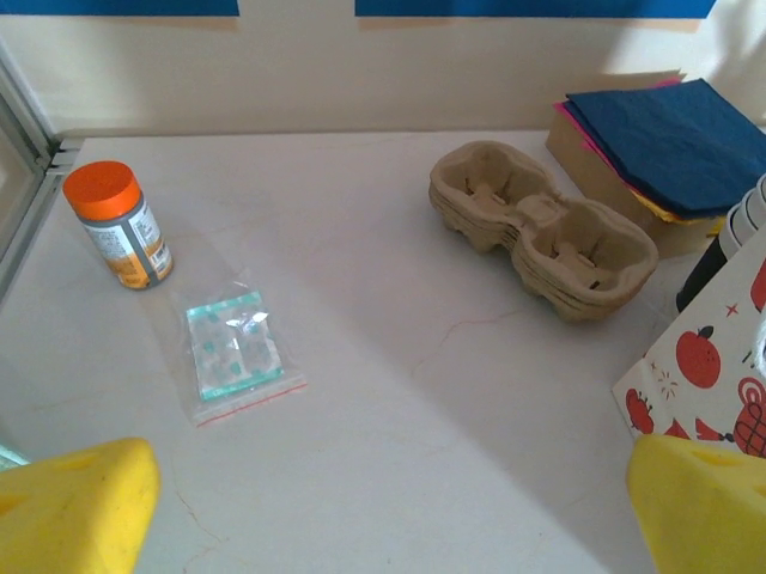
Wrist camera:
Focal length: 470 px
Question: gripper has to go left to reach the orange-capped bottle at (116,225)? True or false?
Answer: true

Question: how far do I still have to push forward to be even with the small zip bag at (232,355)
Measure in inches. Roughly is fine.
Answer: Looks like 10in.

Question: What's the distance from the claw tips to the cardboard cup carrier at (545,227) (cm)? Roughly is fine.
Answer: Around 36cm to the cardboard cup carrier at (545,227).

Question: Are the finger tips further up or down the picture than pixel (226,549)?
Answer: The finger tips are further up in the picture.

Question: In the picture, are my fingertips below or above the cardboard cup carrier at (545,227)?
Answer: In the picture, the fingertips are below the cardboard cup carrier at (545,227).

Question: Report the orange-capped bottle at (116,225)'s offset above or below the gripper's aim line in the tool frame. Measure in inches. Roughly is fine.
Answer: Move the gripper 2in down.

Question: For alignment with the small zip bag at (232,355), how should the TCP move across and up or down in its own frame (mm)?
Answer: You'd move 130mm to the left and 152mm down.

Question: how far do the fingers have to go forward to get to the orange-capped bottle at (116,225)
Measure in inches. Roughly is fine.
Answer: Around 11in to go.

